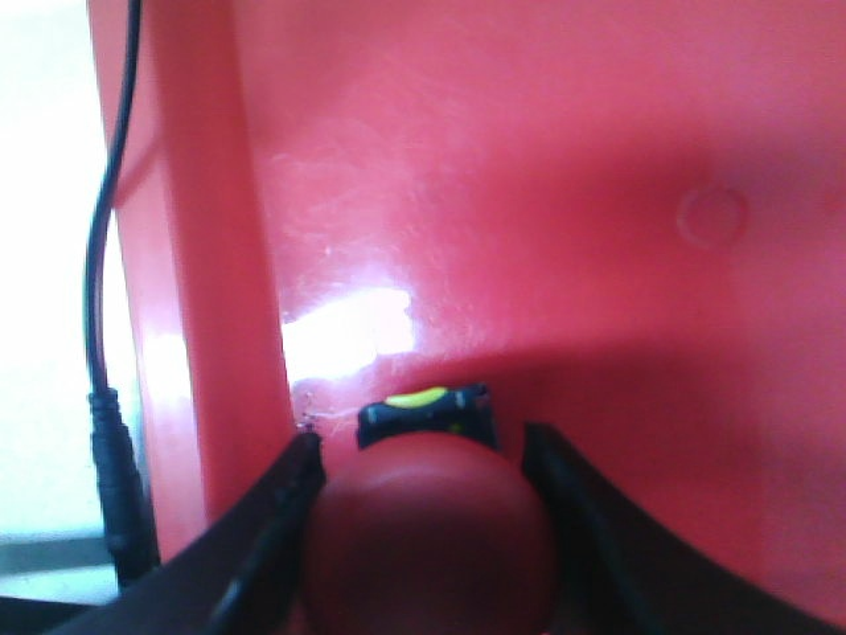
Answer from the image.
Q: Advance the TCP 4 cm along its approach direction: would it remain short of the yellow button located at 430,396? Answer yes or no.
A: No
